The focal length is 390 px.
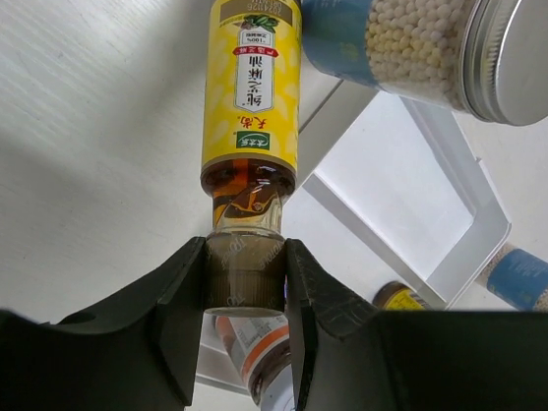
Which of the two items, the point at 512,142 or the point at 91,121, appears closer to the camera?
the point at 91,121

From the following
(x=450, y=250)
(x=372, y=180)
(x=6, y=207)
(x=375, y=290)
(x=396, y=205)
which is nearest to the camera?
(x=6, y=207)

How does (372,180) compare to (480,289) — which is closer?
(372,180)

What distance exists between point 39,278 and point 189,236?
94 mm

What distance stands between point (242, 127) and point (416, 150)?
24.1 centimetres

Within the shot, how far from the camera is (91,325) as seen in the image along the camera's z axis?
0.06 meters

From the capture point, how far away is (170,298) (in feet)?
0.28

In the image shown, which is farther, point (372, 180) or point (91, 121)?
point (372, 180)

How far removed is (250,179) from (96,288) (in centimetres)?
16.6

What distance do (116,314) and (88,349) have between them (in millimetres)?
29

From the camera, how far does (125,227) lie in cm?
23.9

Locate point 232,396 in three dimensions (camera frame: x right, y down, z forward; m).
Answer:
(-0.040, 0.183, 0.367)

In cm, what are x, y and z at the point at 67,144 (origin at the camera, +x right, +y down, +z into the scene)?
(-11.1, -3.3, 20.2)

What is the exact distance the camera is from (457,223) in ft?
1.39

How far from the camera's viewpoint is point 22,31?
0.564ft

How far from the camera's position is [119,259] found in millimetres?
247

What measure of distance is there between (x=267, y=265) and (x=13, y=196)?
15.7 centimetres

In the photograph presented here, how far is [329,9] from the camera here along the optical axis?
0.15m

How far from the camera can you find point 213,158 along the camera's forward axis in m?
0.14

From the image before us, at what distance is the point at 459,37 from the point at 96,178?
0.19 metres

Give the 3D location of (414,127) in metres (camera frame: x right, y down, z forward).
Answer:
(0.117, -0.065, 0.325)

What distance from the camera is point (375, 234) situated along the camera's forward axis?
353 mm

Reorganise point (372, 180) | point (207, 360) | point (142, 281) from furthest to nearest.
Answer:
point (372, 180) → point (207, 360) → point (142, 281)
